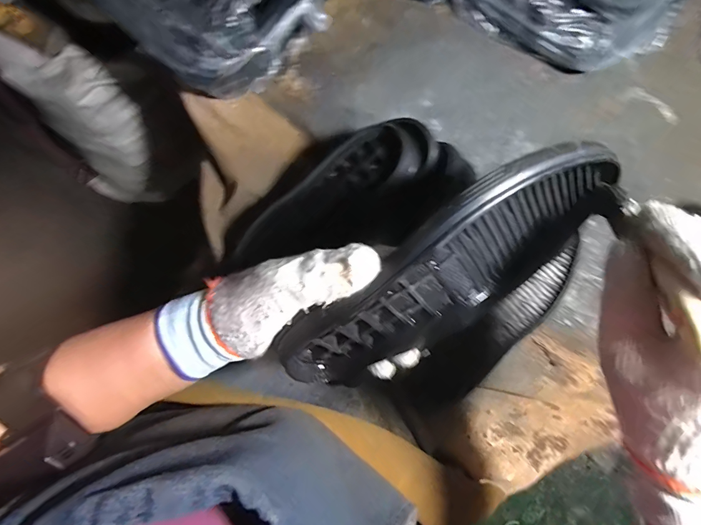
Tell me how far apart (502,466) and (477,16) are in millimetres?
588

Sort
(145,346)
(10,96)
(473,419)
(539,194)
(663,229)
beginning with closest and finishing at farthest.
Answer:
(663,229) < (539,194) < (145,346) < (473,419) < (10,96)

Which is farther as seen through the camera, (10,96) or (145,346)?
(10,96)

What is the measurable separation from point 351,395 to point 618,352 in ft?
1.07

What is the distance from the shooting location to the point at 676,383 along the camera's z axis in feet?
0.53

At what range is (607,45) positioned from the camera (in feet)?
1.34

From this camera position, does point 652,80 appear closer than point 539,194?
No

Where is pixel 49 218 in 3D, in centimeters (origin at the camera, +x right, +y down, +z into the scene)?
(-86.0, -13.0, 111.6)

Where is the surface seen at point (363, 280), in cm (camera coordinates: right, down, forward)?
(0.9, 1.1, 21.8)

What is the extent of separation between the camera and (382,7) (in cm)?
48.8

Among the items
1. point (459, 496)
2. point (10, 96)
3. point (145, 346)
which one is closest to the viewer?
point (145, 346)

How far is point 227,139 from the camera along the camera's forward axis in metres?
0.49

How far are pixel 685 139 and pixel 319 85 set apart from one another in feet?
1.62

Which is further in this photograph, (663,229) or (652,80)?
(652,80)

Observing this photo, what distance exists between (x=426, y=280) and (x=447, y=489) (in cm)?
29.9

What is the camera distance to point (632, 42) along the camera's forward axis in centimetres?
44.7

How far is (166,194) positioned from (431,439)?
895 millimetres

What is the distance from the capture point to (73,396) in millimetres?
275

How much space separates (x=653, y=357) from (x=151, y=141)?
902 millimetres

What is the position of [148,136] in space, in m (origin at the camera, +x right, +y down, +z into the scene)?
(-0.420, -0.268, 0.789)

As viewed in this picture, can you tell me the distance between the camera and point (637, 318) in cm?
17.9

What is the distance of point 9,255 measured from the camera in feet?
3.62

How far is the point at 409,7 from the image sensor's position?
484 mm
